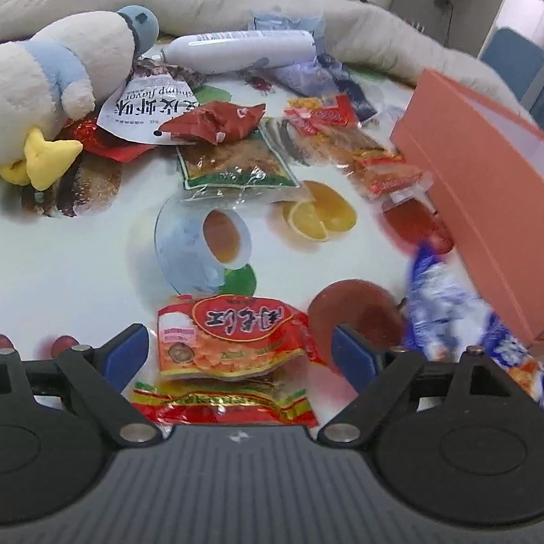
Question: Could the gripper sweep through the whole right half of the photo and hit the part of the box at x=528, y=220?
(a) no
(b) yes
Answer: b

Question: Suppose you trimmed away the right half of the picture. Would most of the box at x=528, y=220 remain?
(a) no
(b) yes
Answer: a

